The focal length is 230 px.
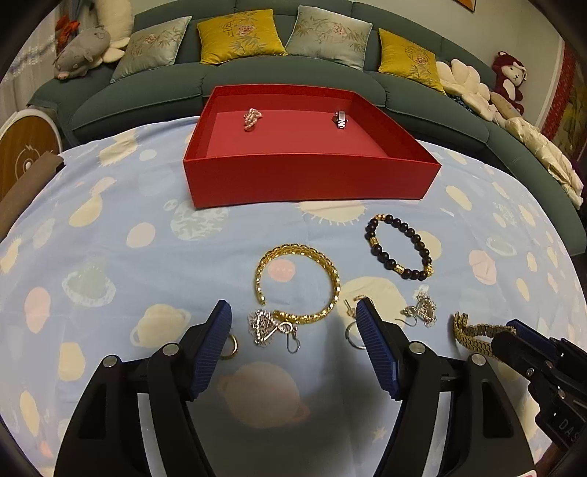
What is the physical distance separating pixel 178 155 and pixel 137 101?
739mm

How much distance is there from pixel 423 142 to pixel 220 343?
433 millimetres

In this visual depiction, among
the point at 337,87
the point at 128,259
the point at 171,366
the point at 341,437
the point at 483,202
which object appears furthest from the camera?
the point at 337,87

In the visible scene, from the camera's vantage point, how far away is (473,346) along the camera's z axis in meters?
0.118

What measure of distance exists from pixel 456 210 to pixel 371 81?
2.659 ft

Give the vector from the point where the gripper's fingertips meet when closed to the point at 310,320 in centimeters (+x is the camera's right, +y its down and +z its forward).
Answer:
(1.0, 1.1, 0.6)

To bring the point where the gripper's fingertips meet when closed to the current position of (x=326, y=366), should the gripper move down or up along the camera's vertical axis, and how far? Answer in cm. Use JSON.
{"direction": "down", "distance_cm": 3.7}

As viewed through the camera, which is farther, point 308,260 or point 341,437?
point 308,260

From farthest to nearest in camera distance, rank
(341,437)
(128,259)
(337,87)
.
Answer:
(337,87), (128,259), (341,437)

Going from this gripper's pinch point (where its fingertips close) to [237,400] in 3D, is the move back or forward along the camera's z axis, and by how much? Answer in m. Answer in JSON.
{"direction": "back", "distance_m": 0.027}

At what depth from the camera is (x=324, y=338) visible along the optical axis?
0.435 feet

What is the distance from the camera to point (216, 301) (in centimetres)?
13.9

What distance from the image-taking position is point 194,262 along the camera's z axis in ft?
0.507

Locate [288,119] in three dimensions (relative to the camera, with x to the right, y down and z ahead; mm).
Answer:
(-9, -197, 313)

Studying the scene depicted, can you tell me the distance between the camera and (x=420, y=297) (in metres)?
0.155

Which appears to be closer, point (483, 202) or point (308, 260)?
point (308, 260)

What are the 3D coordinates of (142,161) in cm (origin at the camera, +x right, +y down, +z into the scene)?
(-19.2, -10.7, 22.4)

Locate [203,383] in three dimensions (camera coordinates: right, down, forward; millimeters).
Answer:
(-34, 52, 69)

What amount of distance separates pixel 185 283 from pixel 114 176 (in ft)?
0.637

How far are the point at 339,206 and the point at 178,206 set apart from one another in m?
0.147

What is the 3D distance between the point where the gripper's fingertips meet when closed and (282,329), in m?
0.017

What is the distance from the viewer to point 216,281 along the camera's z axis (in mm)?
148

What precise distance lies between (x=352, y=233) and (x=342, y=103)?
288mm

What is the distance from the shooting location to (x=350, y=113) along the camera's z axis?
0.351 metres

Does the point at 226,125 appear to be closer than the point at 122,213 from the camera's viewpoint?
No

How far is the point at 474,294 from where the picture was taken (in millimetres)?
159

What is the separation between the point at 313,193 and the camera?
195mm
